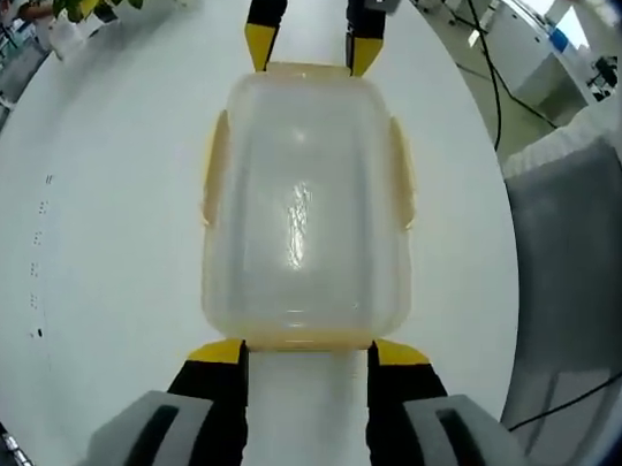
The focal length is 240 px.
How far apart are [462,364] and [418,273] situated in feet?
0.355

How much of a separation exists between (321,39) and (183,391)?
1.238ft

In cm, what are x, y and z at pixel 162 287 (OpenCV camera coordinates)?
(-12.4, 4.6, 17.5)

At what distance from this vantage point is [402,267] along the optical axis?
194 mm

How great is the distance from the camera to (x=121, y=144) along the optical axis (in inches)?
7.91

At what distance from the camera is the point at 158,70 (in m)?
0.229

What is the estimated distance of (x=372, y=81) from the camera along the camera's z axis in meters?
0.242

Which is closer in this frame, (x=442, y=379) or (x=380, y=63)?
(x=442, y=379)

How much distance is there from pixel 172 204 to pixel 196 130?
0.260 ft

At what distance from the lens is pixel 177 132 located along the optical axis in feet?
0.681

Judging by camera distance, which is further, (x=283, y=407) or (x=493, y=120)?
(x=493, y=120)

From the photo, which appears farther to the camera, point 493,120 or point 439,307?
point 493,120

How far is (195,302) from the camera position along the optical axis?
17.5 centimetres

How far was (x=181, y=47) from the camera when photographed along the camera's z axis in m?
0.242

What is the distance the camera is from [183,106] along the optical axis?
216 mm

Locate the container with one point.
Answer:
(305,214)

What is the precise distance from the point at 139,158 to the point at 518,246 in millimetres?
441

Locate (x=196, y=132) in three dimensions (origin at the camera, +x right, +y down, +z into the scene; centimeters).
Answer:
(-11.4, -9.9, 20.9)
